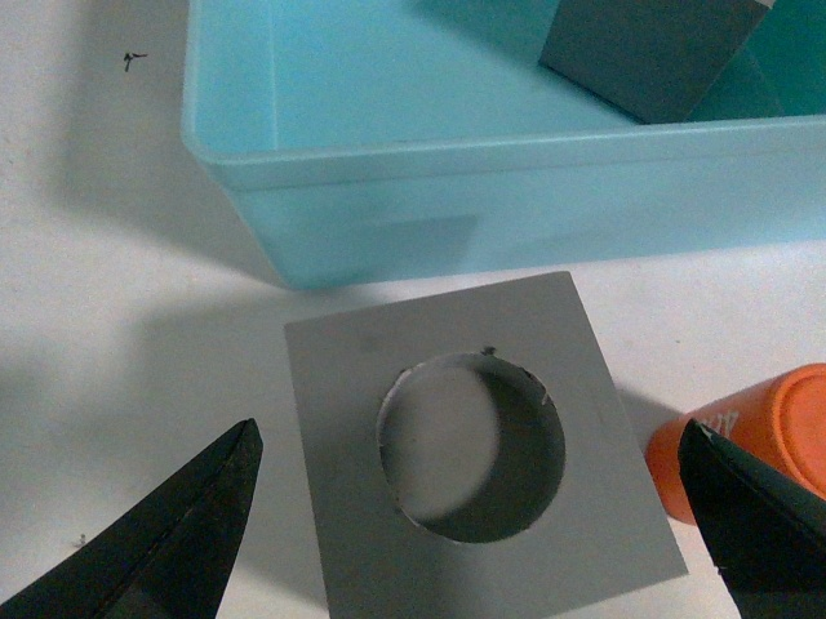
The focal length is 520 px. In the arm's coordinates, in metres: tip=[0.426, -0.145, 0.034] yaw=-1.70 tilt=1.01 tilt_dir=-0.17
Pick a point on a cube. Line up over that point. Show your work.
Cube: pixel (473, 445)
Where the gripper would land: (432, 469)
Error right in the image ~ 0.012 m
Error up in the image ~ 0.008 m
Image right, in the arm's axes = (cos(yaw), sin(yaw)) = (cos(-1.70), sin(-1.70)) = (-0.129, -0.992)
Image up, in the arm's axes = (-sin(yaw), cos(yaw)) = (0.992, -0.129)
Move = error right * image right + error up * image up = 0.012 * (-0.129, -0.992) + 0.008 * (0.992, -0.129) = (0.006, -0.013) m
New position = tip + move = (0.426, -0.145) + (0.006, -0.013) = (0.432, -0.158) m
Length of the move = sqrt(0.006**2 + (-0.013)**2) = 0.014 m
Lined up before the move (within 0.02 m)? 0.014 < 0.02, so yes
